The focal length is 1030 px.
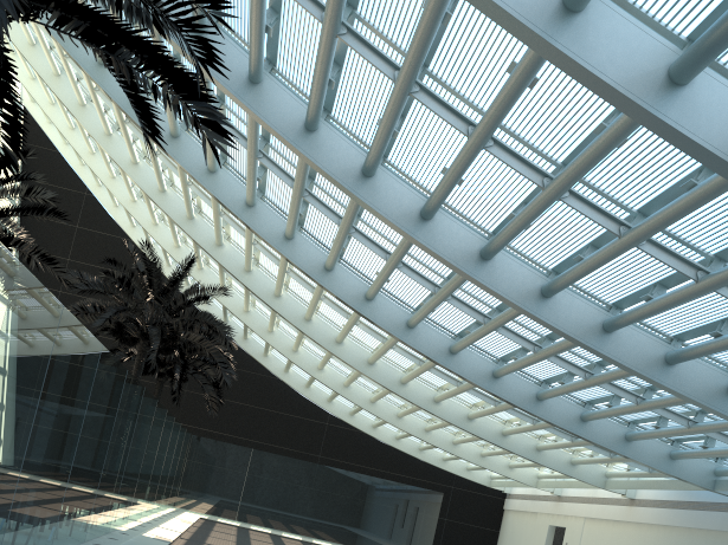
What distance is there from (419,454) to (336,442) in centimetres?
310

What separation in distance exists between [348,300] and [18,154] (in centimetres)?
1039

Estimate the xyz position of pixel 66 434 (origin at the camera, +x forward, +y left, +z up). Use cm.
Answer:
(1151, 336, -183)

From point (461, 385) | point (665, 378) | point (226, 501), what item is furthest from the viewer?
point (226, 501)

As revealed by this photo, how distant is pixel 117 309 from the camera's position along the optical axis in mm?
25094

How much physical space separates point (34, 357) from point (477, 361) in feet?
38.9

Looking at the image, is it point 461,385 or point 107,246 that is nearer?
point 461,385

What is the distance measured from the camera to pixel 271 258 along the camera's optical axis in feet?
75.3

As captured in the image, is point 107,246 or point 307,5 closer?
point 307,5

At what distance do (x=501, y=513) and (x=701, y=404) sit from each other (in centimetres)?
2515

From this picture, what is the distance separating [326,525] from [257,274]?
13442 millimetres

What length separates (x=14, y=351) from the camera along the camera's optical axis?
8381mm

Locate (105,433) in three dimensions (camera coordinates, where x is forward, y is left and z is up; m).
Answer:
(14.57, 3.69, -2.30)

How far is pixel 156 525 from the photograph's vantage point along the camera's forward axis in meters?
23.2

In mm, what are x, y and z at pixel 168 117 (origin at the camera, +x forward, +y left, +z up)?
(18987, 3502, 2738)

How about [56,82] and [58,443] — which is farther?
[56,82]

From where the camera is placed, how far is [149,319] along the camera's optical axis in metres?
26.3

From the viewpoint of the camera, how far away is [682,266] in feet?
36.2

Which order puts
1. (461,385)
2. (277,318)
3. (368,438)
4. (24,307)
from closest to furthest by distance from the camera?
(24,307) < (461,385) < (277,318) < (368,438)

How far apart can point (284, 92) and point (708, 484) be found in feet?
38.3

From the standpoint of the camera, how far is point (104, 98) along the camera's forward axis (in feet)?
76.2

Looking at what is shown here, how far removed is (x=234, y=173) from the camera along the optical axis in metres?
20.1

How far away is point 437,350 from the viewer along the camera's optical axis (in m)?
19.7
